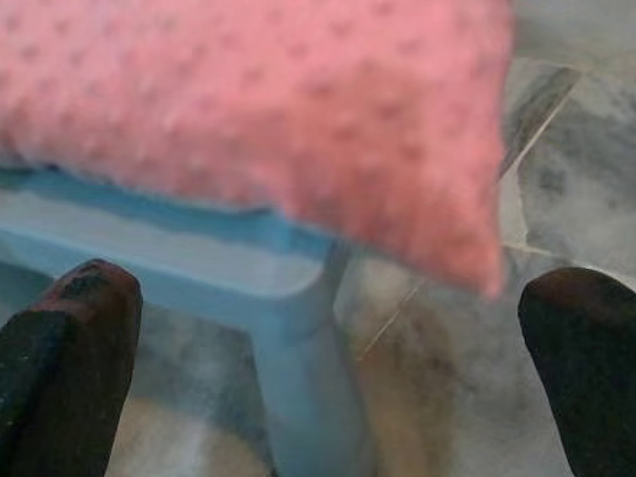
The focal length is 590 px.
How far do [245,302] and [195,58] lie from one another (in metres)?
0.11

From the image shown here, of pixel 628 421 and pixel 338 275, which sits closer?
pixel 628 421

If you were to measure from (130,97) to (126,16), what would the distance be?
4.0cm

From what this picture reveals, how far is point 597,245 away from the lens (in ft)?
2.14

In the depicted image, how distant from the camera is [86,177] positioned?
0.900ft

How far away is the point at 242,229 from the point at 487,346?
1.270ft

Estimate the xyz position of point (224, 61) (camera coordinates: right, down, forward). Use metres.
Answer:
(-0.039, -0.072, 0.240)

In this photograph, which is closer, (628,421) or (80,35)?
(628,421)

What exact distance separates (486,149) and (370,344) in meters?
0.39

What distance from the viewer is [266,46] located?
0.24 metres

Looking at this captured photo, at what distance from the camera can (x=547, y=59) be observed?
0.84m

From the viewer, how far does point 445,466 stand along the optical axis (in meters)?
0.52

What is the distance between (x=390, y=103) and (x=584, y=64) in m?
0.71

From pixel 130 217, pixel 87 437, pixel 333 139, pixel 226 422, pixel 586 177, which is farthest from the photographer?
pixel 586 177

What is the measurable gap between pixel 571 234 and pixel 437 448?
28.9cm

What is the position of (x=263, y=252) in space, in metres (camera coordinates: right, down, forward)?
(-0.025, 0.007, 0.266)

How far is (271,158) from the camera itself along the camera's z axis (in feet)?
0.75

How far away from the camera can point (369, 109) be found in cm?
22.8

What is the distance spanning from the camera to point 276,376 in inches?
13.89

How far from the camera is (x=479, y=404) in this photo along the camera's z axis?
555mm

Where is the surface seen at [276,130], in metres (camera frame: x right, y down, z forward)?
(-0.017, -0.042, 0.230)

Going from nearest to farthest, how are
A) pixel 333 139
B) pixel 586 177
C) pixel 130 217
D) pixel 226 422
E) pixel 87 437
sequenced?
pixel 87 437
pixel 333 139
pixel 130 217
pixel 226 422
pixel 586 177

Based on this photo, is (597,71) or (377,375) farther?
(597,71)
